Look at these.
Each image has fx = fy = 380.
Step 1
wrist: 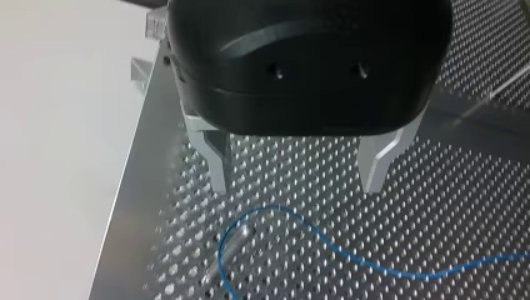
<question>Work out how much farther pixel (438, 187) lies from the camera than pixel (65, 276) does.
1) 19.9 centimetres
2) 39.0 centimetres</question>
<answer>1</answer>
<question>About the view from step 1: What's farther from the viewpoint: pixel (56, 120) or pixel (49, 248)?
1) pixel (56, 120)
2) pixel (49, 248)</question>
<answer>1</answer>
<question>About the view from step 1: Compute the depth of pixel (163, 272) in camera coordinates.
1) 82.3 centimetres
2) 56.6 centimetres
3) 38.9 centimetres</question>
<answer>3</answer>
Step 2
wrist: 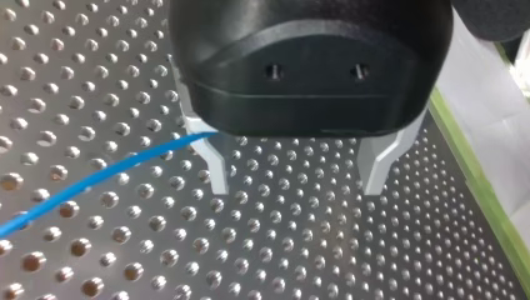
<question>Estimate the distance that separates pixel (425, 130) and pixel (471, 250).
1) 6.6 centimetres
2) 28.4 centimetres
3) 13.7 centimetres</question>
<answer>3</answer>
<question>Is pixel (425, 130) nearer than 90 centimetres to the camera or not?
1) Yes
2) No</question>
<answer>1</answer>
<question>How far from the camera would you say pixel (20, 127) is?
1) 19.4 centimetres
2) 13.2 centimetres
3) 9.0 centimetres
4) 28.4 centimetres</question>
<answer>1</answer>
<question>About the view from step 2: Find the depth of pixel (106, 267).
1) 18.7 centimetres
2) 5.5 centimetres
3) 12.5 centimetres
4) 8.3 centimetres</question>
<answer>1</answer>
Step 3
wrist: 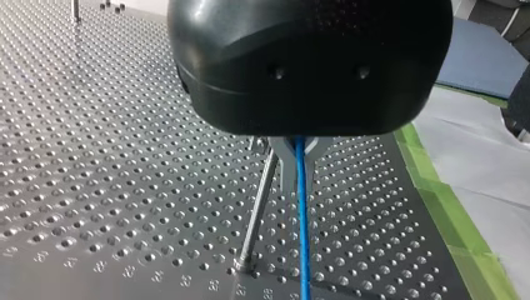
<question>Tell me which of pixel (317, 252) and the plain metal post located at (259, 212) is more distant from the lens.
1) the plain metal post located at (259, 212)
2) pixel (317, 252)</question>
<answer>2</answer>
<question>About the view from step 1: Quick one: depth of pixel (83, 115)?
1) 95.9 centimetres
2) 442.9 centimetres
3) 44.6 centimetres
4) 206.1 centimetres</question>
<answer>3</answer>
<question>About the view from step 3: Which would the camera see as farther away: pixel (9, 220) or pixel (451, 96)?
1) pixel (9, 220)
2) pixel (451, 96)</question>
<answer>2</answer>
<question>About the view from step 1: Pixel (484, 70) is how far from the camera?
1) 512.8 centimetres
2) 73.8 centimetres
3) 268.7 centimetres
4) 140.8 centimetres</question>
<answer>2</answer>
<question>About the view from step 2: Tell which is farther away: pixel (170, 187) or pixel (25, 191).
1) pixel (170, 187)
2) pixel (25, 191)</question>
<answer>1</answer>
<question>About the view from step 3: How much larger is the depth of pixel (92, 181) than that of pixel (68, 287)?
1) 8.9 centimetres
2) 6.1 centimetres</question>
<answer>1</answer>
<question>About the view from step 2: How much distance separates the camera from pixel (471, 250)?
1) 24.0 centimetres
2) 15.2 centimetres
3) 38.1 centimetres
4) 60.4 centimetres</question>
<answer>3</answer>
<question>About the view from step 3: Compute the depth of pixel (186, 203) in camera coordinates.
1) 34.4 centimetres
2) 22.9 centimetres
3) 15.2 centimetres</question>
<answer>1</answer>
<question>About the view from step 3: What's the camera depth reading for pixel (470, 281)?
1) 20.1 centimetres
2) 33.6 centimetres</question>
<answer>2</answer>
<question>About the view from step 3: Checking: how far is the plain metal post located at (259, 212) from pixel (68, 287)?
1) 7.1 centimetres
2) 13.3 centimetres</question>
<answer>2</answer>
